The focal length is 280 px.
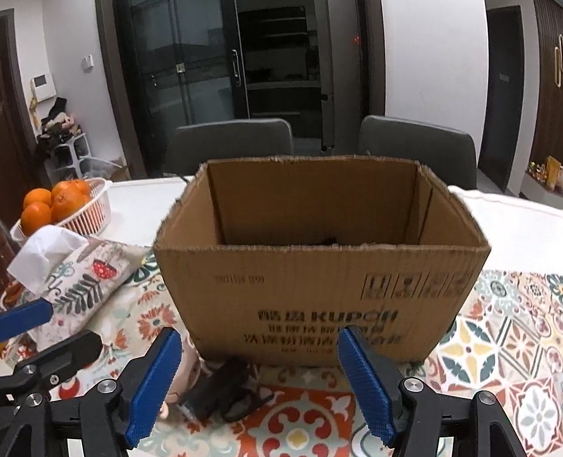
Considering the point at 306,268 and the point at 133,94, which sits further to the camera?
the point at 133,94

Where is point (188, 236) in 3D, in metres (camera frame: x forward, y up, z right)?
(0.223, -0.006, -0.078)

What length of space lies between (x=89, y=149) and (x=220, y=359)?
6.476ft

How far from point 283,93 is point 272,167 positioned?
3198mm

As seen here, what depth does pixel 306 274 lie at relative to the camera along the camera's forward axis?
16.5cm

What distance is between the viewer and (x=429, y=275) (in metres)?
0.160

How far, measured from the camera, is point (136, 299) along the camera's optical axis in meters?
0.325

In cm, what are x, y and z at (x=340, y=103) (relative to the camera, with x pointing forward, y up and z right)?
(147.3, 73.5, 34.9)

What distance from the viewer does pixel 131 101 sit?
1465 mm

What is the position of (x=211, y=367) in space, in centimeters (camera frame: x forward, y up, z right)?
(24.3, -13.8, -6.8)

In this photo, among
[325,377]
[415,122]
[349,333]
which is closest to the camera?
[349,333]

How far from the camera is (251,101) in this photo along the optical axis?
124.27 inches

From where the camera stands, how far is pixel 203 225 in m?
0.263

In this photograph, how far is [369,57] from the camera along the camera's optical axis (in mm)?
1141

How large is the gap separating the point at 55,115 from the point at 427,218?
216.2 cm

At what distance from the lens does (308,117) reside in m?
3.148

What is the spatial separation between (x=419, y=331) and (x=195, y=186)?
0.233 meters

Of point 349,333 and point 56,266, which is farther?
point 56,266

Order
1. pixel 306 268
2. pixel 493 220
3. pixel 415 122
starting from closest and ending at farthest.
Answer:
pixel 306 268, pixel 493 220, pixel 415 122

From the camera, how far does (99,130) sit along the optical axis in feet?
4.853

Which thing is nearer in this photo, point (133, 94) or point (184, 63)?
point (184, 63)

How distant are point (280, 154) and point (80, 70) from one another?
1669 mm

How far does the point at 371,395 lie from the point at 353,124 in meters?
1.644
